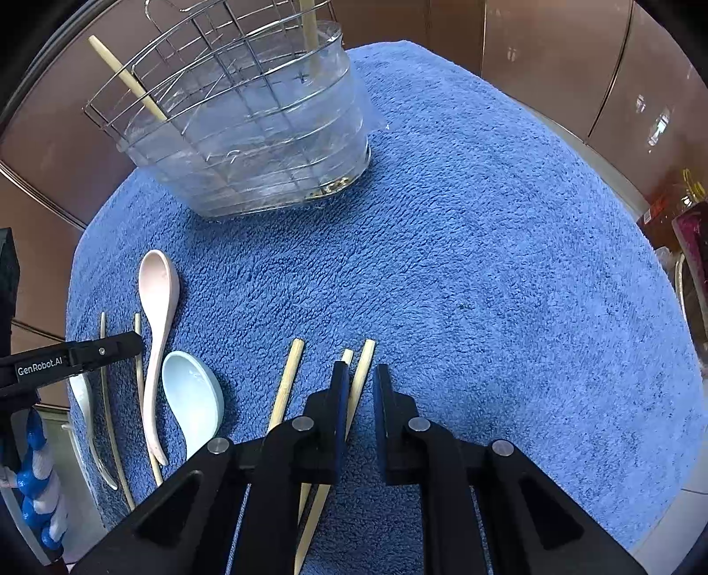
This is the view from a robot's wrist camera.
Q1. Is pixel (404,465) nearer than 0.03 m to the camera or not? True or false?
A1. False.

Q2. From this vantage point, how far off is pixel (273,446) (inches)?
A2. 2.6 in.

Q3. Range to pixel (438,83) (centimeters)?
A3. 18.6 cm.

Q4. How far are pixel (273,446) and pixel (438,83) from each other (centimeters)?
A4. 28.8 cm.

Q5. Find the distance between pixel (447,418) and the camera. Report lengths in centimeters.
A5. 11.9 cm.

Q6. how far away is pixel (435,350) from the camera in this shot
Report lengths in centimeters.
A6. 12.9 cm.

